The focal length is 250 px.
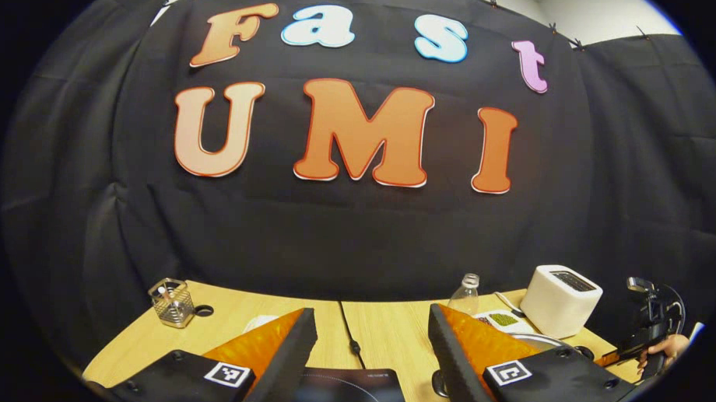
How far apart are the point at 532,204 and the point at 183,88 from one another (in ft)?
3.822

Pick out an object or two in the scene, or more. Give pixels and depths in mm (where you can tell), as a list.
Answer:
- small wire-mesh holder (171, 302)
- clear plastic bottle (465, 295)
- white divided dish (502, 320): 510 mm
- white boxy toaster (560, 299): 392 mm
- wooden table (389, 336): 504 mm

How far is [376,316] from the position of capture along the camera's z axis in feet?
1.937

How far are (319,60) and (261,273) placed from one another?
0.691 metres

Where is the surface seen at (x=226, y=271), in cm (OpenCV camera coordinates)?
(-39.8, 24.2, 63.9)

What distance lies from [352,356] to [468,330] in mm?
442

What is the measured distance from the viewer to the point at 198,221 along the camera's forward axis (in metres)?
0.612

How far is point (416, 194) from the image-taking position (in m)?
0.607

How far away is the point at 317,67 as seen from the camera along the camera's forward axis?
0.561 m

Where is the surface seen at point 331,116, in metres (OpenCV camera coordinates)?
(-0.067, -0.234, 0.566)

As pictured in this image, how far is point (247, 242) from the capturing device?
623 millimetres

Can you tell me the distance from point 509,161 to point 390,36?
541mm

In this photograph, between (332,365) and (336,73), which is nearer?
(332,365)

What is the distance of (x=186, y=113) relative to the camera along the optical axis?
1.803 ft

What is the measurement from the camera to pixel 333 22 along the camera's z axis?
0.557 m

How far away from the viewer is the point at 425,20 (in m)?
0.562

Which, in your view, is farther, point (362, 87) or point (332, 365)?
point (362, 87)
